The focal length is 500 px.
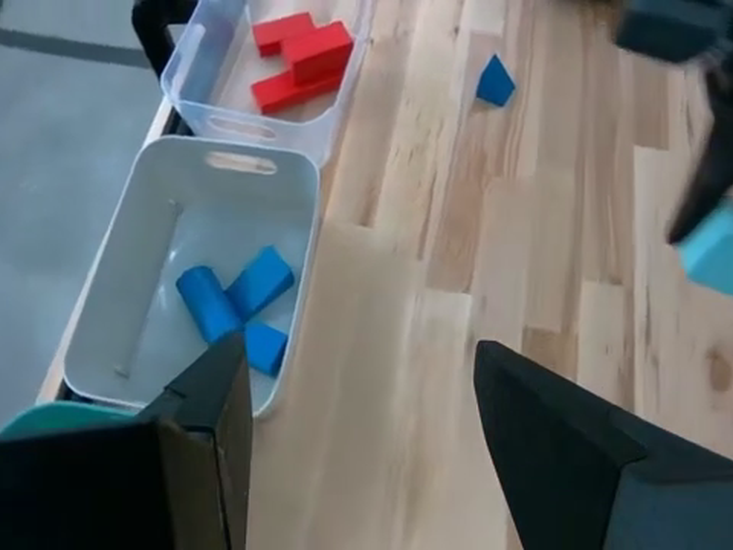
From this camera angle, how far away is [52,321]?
129.0 cm

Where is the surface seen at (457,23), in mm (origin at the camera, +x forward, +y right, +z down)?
(524, 96, -266)

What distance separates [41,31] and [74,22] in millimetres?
111

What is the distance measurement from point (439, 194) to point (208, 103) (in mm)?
238

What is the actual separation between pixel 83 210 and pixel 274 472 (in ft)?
4.398

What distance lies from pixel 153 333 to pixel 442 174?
0.284 meters

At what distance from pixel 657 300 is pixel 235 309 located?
1.130ft

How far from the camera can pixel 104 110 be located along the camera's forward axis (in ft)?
5.079

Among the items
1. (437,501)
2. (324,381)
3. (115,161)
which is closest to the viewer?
(437,501)

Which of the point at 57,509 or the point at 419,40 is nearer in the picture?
the point at 57,509

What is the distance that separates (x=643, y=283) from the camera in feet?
1.360

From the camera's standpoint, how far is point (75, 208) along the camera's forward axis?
1417 mm

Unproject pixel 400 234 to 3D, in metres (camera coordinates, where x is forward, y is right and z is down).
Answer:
(0.432, 0.030, -0.035)

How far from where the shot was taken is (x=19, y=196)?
143.2cm

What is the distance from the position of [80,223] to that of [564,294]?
1.404 meters

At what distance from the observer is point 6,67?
1.613 meters

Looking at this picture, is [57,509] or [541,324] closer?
[57,509]

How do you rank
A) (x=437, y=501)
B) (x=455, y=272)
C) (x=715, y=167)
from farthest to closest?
(x=455, y=272) > (x=437, y=501) > (x=715, y=167)

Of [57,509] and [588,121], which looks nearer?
[57,509]

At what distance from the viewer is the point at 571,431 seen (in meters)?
0.069

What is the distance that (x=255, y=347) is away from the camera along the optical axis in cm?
36.0

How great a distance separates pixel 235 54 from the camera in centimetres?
50.3

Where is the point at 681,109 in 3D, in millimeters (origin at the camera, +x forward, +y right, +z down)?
(482, 306, -161)
